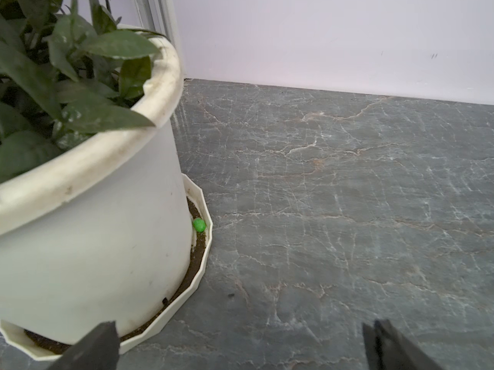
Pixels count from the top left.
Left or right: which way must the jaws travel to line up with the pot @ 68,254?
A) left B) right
A)
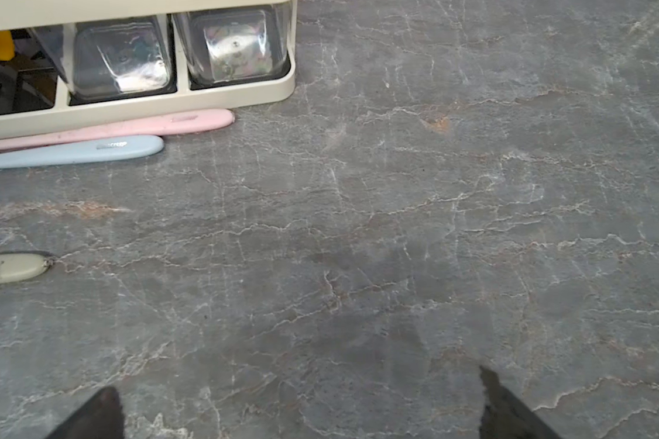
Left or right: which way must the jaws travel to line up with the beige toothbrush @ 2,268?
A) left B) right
A)
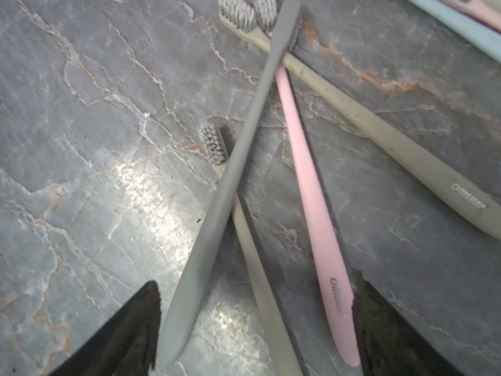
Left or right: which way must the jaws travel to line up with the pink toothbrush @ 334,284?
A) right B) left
A)
